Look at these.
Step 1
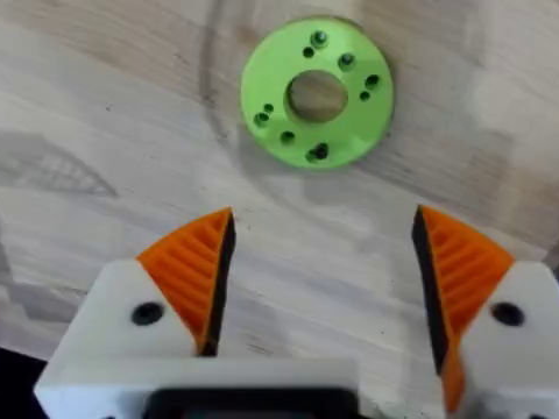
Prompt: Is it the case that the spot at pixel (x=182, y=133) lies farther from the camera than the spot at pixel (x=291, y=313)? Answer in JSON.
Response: {"value": false}

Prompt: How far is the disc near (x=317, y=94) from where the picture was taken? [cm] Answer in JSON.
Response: {"value_cm": 26.1}

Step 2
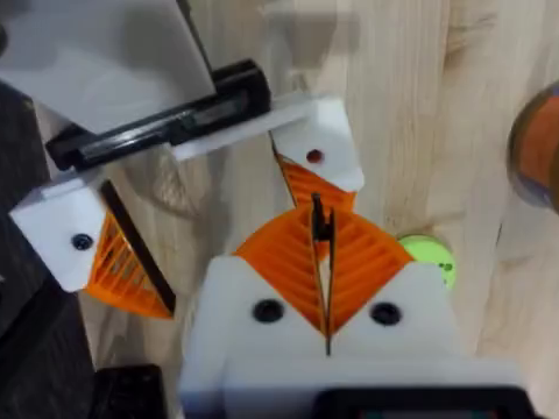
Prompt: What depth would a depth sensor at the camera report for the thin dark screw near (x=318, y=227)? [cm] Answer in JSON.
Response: {"value_cm": 18.7}

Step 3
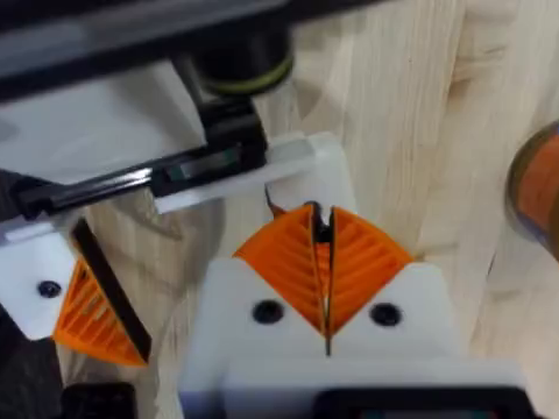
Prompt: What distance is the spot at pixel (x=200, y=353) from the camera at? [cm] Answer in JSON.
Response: {"value_cm": 13.0}

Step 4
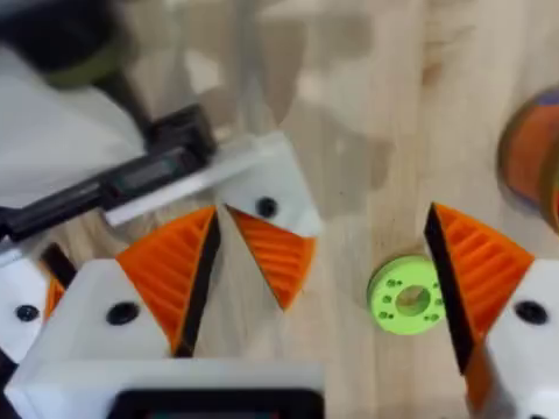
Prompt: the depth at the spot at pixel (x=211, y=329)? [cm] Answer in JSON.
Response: {"value_cm": 45.2}

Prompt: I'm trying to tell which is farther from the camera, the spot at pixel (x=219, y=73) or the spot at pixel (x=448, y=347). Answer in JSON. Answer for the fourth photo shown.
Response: {"value": "spot at pixel (x=448, y=347)"}

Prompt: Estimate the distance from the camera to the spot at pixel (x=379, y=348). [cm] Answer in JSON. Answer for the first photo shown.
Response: {"value_cm": 37.4}

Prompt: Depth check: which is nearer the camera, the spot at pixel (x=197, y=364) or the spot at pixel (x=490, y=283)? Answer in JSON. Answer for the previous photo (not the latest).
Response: {"value": "spot at pixel (x=197, y=364)"}

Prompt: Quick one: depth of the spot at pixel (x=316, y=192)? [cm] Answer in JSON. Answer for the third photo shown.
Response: {"value_cm": 20.5}

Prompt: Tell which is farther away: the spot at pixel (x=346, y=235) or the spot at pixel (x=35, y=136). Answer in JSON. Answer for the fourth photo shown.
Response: {"value": "spot at pixel (x=346, y=235)"}

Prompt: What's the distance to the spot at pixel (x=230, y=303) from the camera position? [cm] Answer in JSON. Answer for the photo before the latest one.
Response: {"value_cm": 14.6}

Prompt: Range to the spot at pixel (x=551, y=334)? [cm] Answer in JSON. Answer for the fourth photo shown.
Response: {"value_cm": 12.4}

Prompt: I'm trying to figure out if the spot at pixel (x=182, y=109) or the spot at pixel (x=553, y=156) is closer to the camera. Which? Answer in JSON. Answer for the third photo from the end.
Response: {"value": "spot at pixel (x=182, y=109)"}

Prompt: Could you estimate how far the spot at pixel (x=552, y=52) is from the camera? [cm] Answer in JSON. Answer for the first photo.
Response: {"value_cm": 23.2}

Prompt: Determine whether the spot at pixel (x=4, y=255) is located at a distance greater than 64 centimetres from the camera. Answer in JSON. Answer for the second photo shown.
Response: {"value": true}

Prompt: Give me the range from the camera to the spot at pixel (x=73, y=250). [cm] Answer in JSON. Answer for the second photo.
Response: {"value_cm": 23.4}

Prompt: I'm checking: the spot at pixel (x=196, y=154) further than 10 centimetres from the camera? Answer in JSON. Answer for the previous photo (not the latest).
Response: {"value": true}

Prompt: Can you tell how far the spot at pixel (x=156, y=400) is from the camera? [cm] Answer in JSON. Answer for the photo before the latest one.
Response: {"value_cm": 48.8}

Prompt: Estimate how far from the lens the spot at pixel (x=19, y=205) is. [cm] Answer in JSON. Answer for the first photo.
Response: {"value_cm": 33.9}

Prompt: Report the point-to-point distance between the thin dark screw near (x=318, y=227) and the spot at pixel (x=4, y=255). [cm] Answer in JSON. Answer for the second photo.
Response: {"value_cm": 147.1}

